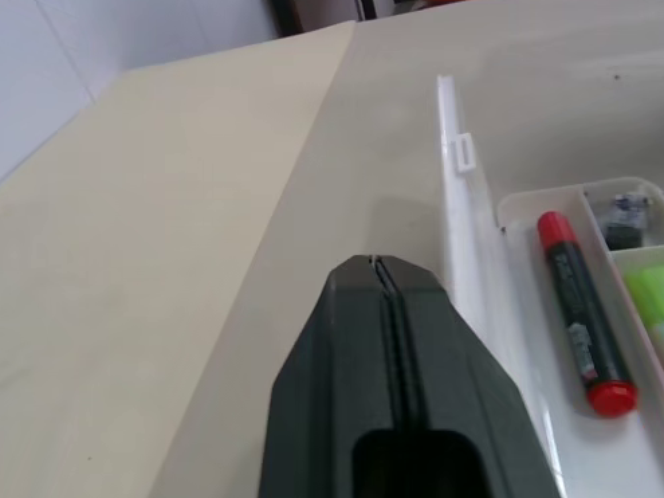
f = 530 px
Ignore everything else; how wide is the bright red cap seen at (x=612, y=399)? Around 1.8 centimeters, I'd say.
